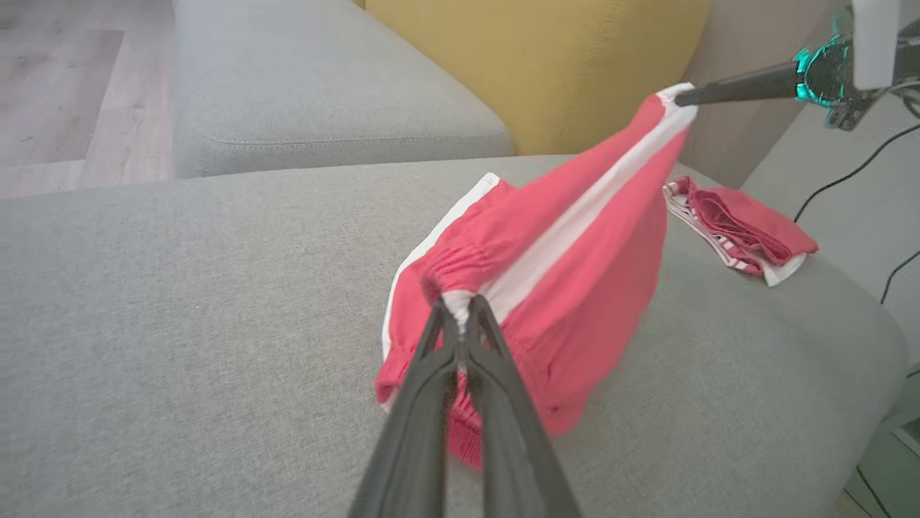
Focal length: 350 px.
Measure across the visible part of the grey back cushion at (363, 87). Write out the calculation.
Actual size ≈ 52.8 cm
Edges: (174, 89), (466, 87)
Size in the image = √((466 - 174)² + (89 - 87)²) = 292 px
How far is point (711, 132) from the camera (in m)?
0.716
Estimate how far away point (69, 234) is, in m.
0.251
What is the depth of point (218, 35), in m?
0.657
